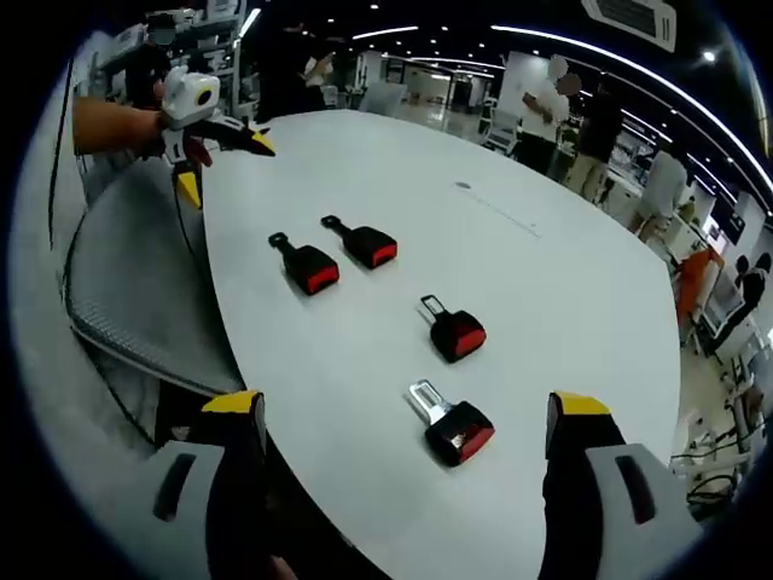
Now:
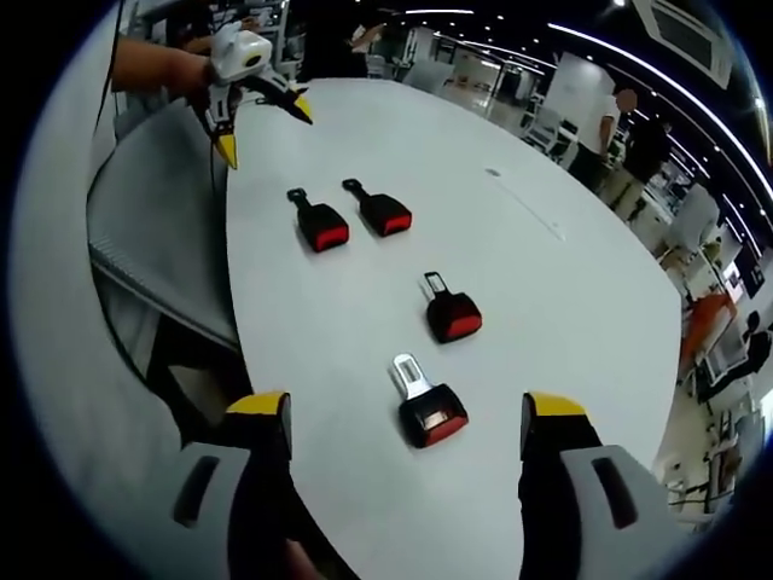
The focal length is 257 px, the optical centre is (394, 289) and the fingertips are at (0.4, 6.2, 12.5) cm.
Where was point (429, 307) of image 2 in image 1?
[432, 330]
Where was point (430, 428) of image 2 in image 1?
[460, 445]
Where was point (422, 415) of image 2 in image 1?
[450, 435]
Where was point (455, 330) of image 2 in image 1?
[462, 347]
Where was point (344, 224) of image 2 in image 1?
[332, 262]
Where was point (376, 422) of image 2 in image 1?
[405, 450]
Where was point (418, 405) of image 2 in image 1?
[444, 427]
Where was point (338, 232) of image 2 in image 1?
[328, 272]
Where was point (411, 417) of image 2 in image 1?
[439, 439]
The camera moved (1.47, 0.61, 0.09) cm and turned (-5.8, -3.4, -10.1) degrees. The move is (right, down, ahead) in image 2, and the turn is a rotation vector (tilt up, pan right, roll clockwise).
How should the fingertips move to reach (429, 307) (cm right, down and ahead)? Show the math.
Same point in image 1: (432, 330)
Lens distortion: small
Without the rotation = (432, 330) rotated by (5.8, 3.4, 10.1) degrees = (442, 311)
Shift in x = 442 - 429 = 13 px
Pixels from centre = 442 - 394 = 48 px
Depth = (focal length * move right - pixels from centre * move ahead) / shift = (257 * 1.47 - 48 * 0.09) / 13 = (377.79 - 4.32) / 13 = 373.47 / 13 = 28.7 cm
Right of the camera = (x - centre x) * depth / focal length = (429 - 394) * 28.7 / 257 = 3.9 cm
Down from the camera = (y - centre y) * depth / focal length = (307 - 289) * 28.7 / 257 = 2.0 cm
From the fingertips = (right, down, depth) - fingertips = (3.9, 2.0, 28.7) - (0.4, 6.2, 12.5) = (3.5, -4.2, 16.2) cm
Between the fingers? no
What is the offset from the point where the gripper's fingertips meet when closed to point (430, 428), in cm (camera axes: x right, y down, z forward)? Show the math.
Same point in image 1: (460, 445)
Lens distortion: too large to triangulate
Depth ≈ 19.2 cm
Right of the camera ≈ 3.0 cm
Down from the camera ≈ 11.7 cm
From the fingertips = (right, down, depth) - fingertips = (3.0, 11.7, 19.2) - (0.4, 6.2, 12.5) = (2.6, 5.5, 6.7) cm
Between the fingers? no
